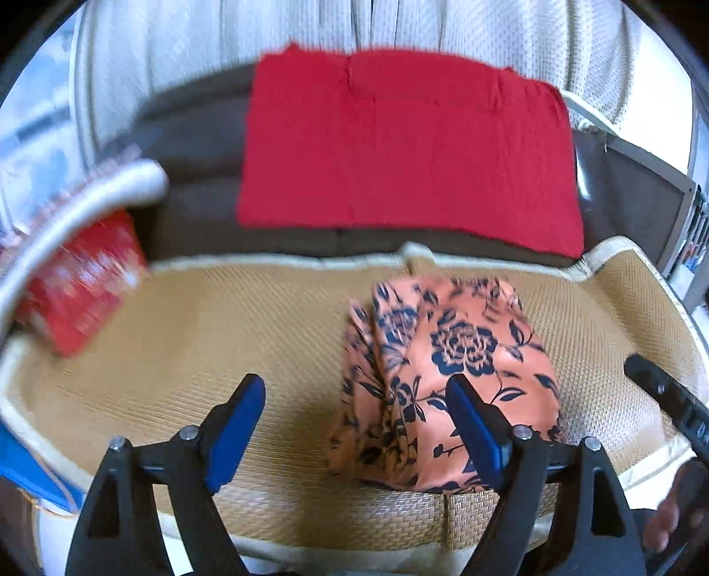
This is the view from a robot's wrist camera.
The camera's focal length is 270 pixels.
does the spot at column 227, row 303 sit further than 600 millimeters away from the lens no
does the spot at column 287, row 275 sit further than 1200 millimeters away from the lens no
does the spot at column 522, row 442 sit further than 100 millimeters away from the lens no
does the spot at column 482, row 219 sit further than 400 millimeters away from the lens yes
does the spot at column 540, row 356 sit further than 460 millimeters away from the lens no
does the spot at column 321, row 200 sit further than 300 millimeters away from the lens yes
